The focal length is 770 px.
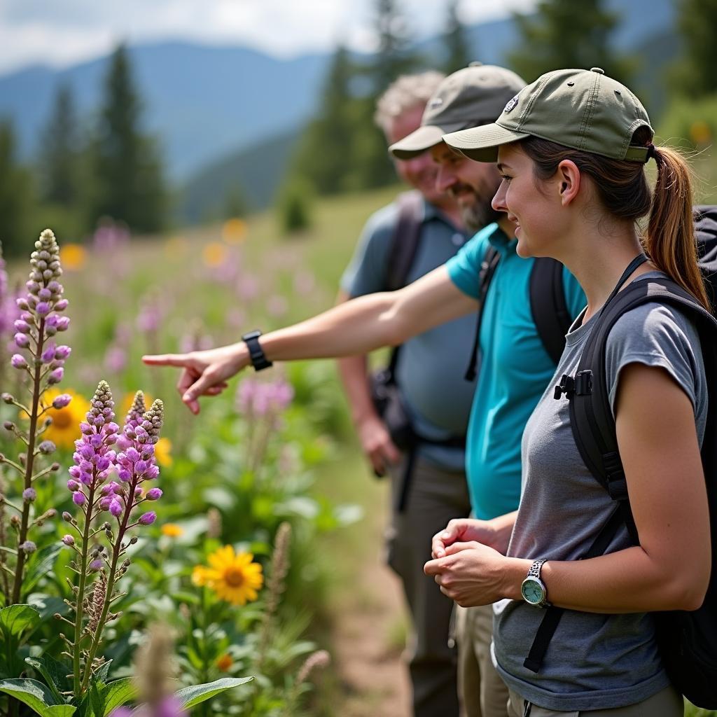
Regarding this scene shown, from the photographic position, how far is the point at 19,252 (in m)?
43.3

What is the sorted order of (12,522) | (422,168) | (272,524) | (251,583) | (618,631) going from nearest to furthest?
(618,631), (12,522), (251,583), (422,168), (272,524)

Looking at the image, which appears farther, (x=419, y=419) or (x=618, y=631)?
(x=419, y=419)

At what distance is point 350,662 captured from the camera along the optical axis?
4.89 m

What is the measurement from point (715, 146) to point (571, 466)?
17002mm

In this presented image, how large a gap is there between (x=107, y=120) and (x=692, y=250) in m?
58.5

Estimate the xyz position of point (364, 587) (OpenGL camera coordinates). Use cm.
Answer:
(4, -170, -577)

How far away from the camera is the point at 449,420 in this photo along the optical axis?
11.8ft

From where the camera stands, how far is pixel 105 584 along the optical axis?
2.03 m

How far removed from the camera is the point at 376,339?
9.45 feet

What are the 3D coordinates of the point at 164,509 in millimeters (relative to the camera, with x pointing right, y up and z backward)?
(-977, -759, -3889)

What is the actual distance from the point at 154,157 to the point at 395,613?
55077mm

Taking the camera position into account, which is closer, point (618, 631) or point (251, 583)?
point (618, 631)

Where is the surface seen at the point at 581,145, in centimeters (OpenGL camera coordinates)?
(52, 50, -182)

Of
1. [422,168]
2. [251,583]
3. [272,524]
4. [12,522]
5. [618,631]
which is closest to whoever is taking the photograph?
[618,631]

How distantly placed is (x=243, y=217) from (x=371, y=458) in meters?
51.1

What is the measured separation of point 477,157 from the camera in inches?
85.0

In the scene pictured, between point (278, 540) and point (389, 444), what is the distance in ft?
3.71

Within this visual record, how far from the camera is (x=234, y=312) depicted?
7.62 metres

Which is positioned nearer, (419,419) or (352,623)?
(419,419)

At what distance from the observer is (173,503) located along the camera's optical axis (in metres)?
4.78

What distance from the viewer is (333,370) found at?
8.45 metres

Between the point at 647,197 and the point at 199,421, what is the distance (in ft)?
15.3
